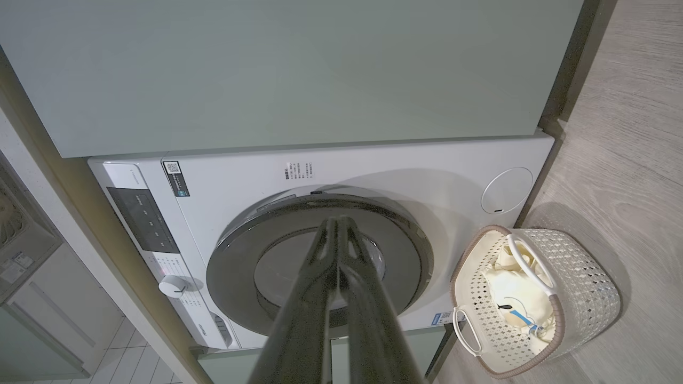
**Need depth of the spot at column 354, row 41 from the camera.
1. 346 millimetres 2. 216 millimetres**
1

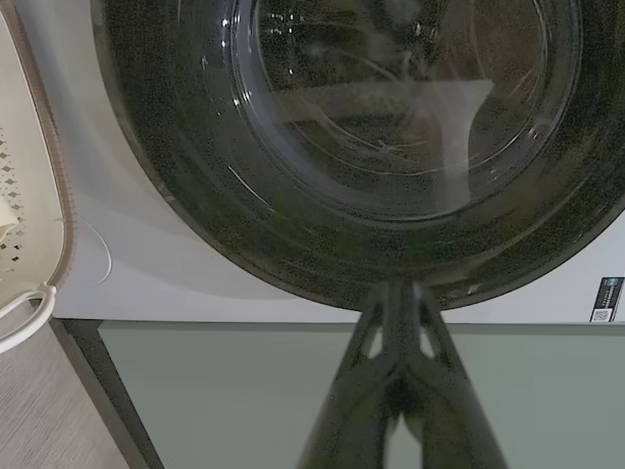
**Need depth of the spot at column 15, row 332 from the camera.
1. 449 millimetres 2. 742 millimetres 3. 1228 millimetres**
1

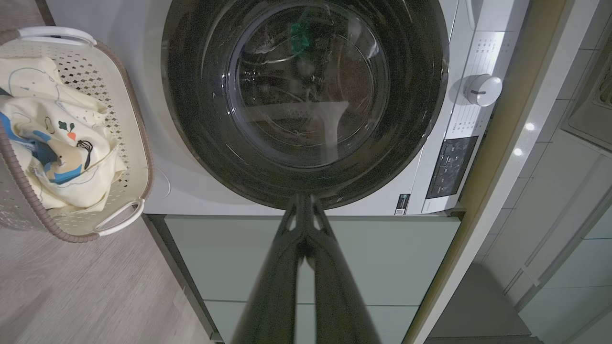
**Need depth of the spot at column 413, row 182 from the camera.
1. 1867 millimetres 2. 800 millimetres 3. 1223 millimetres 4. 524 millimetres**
4

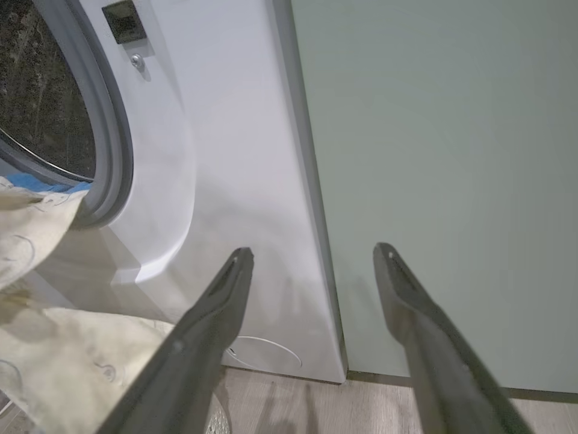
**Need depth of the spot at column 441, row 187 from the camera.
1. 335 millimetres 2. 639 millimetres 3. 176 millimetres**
3

